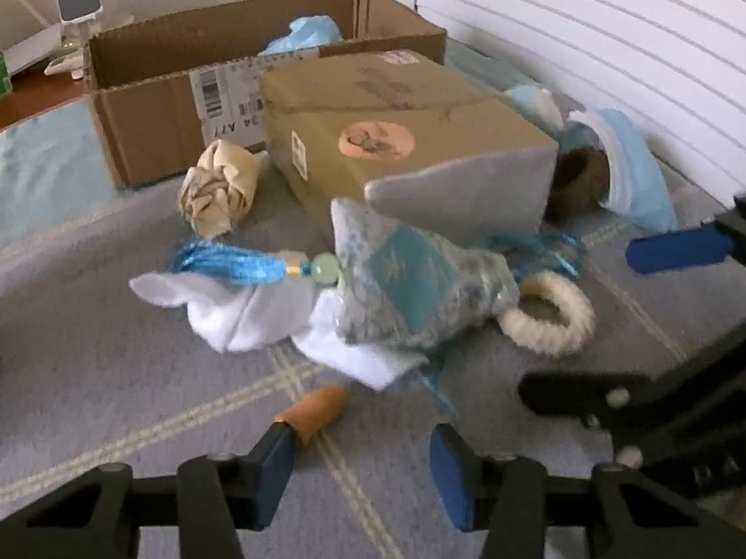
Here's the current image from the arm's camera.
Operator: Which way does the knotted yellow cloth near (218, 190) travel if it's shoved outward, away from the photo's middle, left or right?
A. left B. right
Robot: A
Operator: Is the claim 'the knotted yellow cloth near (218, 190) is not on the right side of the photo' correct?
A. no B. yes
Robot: B
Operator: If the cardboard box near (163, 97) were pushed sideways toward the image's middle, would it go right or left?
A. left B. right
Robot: B
